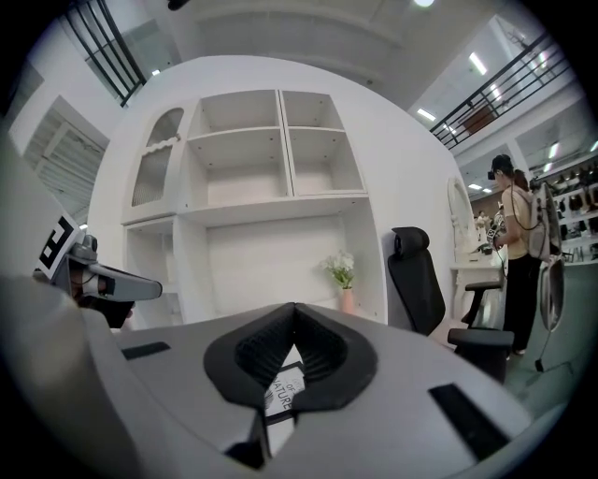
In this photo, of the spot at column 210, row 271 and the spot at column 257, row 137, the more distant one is the spot at column 210, row 271.
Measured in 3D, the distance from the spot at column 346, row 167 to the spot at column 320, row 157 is 0.198 m.
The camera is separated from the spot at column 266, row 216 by 0.607 m.
